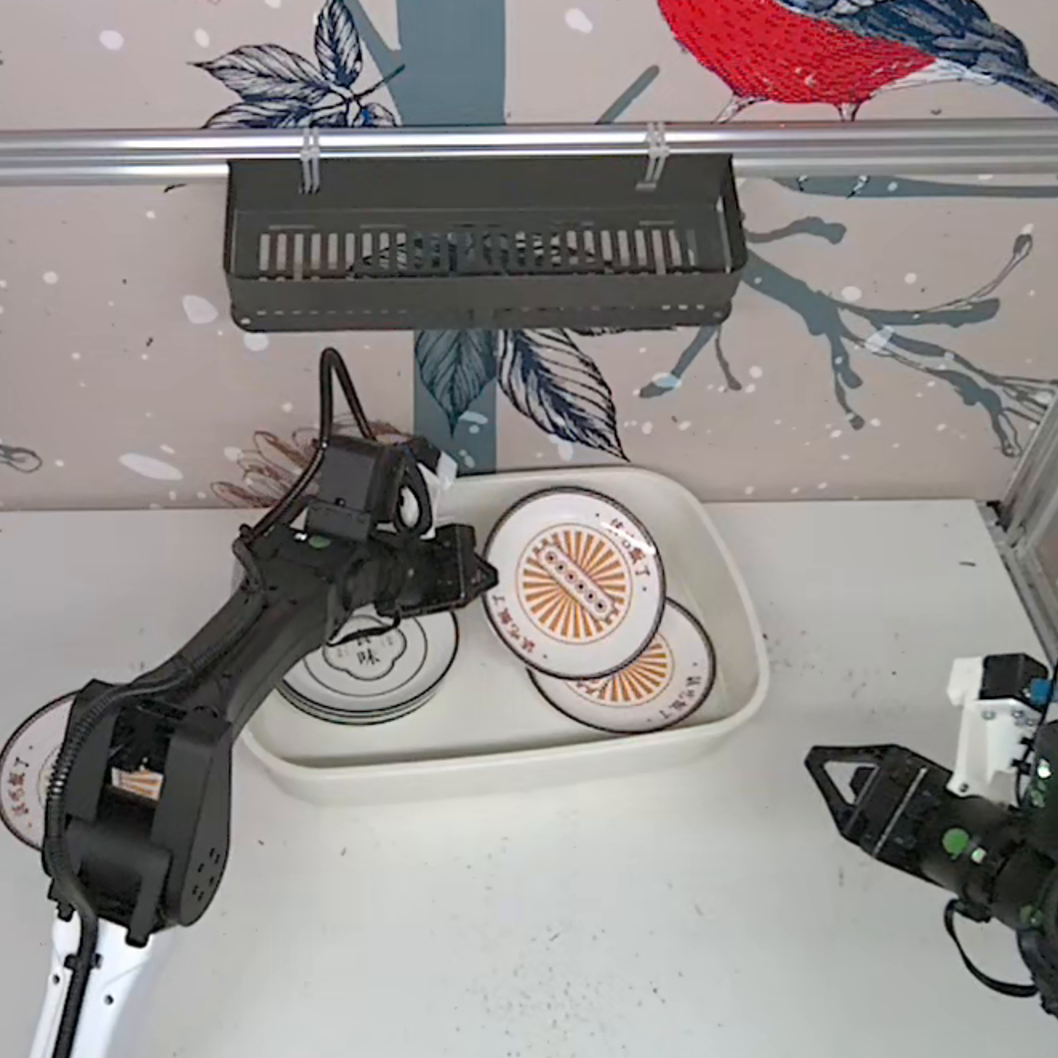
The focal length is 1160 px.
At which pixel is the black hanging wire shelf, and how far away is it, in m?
(405, 242), 1.080 m
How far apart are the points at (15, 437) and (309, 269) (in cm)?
42.7
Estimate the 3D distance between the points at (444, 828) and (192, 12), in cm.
68.0
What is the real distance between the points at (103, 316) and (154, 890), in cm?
63.7
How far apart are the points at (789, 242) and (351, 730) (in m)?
0.586
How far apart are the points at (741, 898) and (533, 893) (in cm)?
17.3
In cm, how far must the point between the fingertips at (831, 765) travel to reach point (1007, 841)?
14.5
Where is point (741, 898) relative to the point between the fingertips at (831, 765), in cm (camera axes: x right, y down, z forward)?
-1.0, 13.2, 17.7
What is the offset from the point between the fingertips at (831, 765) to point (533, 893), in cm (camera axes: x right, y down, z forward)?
-18.2, 12.8, 17.4
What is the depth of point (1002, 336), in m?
1.082
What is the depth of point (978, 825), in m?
0.665
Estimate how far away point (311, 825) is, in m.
0.993
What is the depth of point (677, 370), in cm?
114.9
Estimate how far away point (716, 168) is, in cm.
93.3
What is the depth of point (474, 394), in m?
1.171
